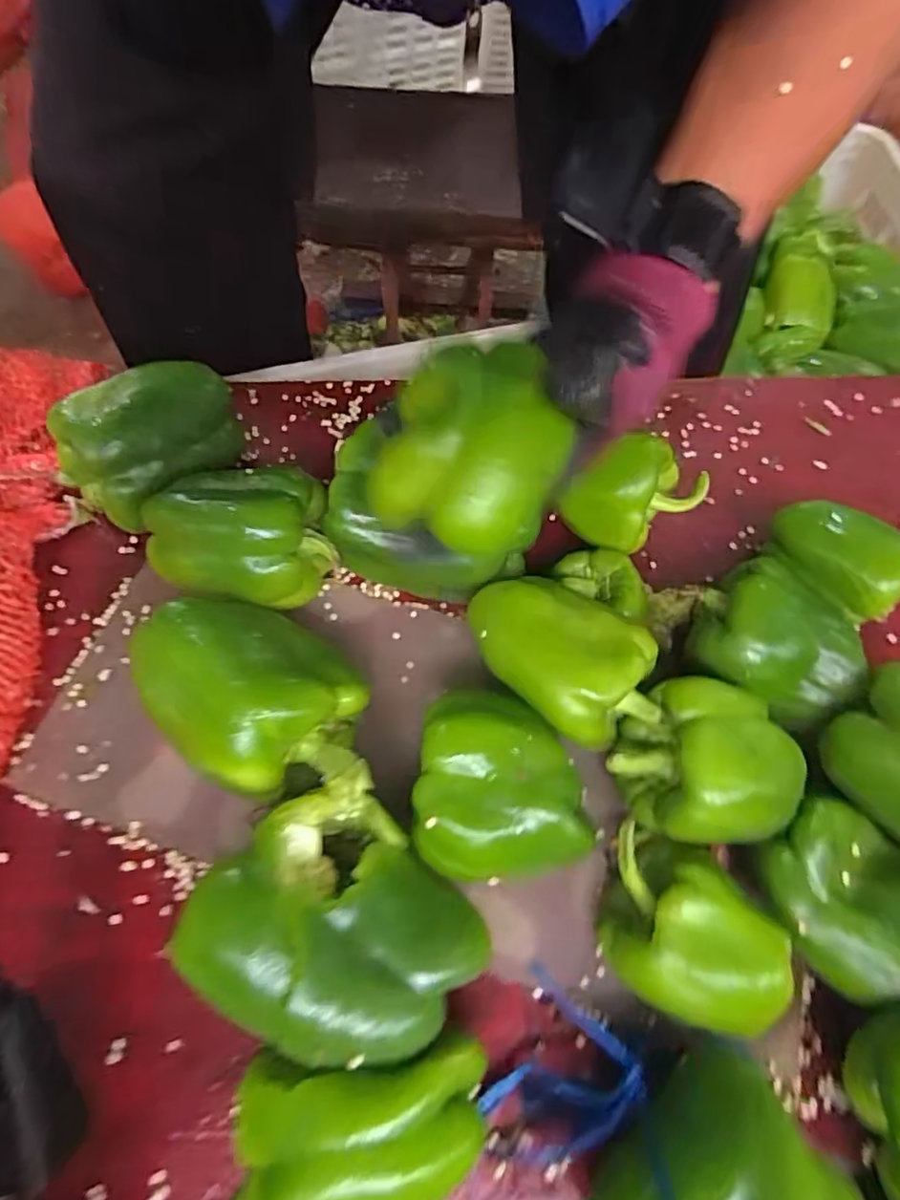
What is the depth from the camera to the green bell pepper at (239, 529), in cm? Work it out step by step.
Opposite edges: (145, 552), (336, 552)
Real span across the view ≈ 11.6 cm
Apparent span = 336 − 145 = 191 px
Focal length ≈ 590 px
Depth = focal length × real span / apparent span = 590 × 11.6 / 191 = 35.8 cm
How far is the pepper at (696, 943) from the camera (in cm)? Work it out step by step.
Opposite edges: (601, 897), (796, 982)
Real span across the view ≈ 10.3 cm
Apparent span = √((796 − 601)² + (982 − 897)²) = 213 px
Depth = focal length × real span / apparent span = 590 × 10.3 / 213 = 28.5 cm
